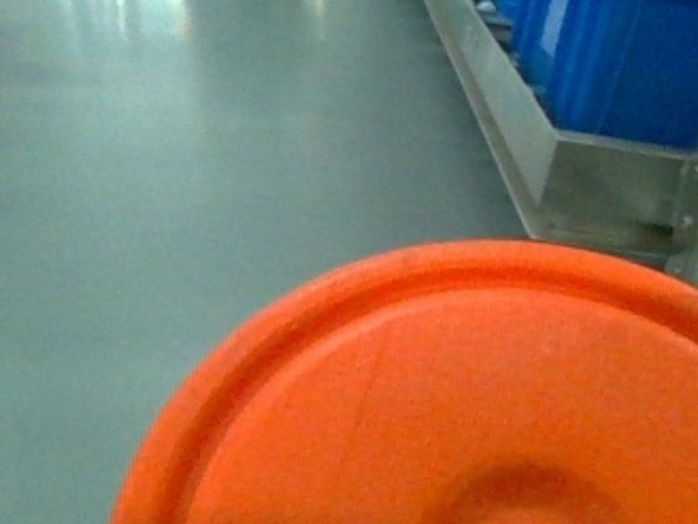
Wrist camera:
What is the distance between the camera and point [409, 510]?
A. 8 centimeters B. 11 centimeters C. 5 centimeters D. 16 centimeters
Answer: A
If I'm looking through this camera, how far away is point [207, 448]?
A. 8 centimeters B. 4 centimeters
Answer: A
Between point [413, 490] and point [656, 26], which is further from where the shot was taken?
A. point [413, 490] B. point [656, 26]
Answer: B
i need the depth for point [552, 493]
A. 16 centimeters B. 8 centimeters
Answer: B
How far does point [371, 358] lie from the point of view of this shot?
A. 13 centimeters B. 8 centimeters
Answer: B
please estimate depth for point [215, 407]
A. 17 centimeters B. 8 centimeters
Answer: B
